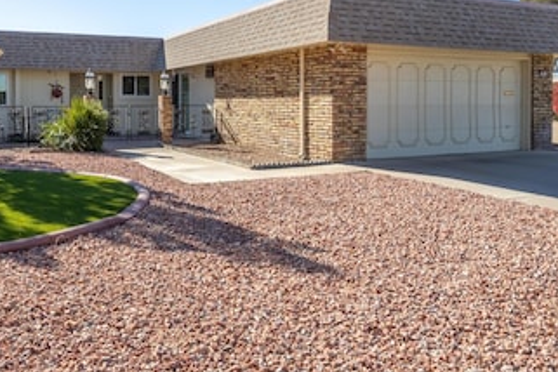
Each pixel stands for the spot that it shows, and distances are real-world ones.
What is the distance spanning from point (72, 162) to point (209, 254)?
6757 mm

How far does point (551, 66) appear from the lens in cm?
1431

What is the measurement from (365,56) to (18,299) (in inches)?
366

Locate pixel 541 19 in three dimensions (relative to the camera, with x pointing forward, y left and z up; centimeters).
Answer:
(1359, -659, 429)

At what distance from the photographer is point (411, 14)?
11.3m

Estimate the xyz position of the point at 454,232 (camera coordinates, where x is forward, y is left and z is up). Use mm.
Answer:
(6272, -1950, -477)

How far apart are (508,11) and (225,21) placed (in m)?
7.33

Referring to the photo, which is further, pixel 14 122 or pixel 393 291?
pixel 14 122

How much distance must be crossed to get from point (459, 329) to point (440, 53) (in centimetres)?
1003

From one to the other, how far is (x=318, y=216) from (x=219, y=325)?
3.33 m

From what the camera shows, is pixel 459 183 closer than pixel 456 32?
Yes

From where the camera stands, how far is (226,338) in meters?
3.48

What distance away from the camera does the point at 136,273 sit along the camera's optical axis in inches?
180

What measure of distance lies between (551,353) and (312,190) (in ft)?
16.6

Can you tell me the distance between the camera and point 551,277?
4959mm

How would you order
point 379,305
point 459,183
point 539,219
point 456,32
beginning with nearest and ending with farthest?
point 379,305
point 539,219
point 459,183
point 456,32

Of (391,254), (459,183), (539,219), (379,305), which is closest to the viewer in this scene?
(379,305)

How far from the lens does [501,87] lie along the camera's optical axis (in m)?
13.9

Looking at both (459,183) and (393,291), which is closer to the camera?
(393,291)

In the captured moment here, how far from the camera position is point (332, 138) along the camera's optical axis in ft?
37.2

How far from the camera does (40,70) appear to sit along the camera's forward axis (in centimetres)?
1736

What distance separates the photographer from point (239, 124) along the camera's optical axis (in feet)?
49.5

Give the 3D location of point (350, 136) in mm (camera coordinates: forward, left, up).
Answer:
(11554, -1516, 1139)
